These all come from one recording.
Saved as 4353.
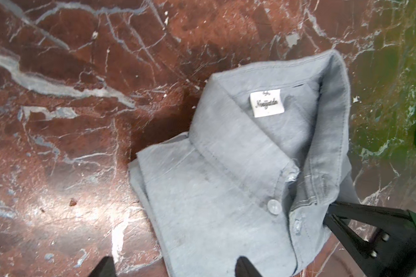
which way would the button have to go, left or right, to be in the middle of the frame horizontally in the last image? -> Left.
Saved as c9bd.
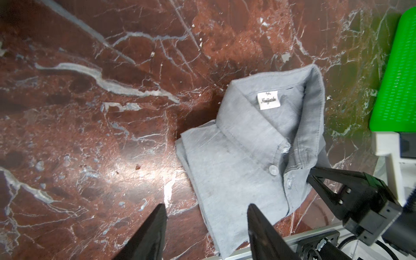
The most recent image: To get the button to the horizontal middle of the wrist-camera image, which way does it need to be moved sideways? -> Left.
